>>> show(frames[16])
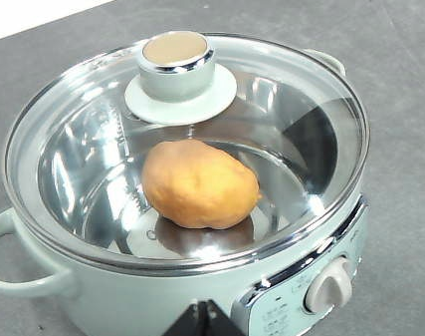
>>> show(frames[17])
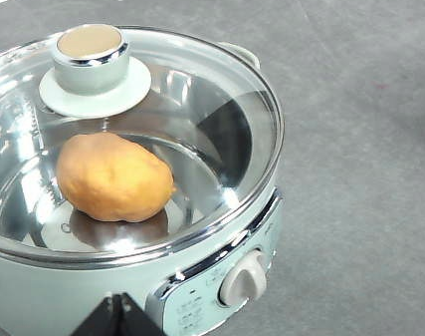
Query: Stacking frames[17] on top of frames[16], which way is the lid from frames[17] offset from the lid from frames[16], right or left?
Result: Left
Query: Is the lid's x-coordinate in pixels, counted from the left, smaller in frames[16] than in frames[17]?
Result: No
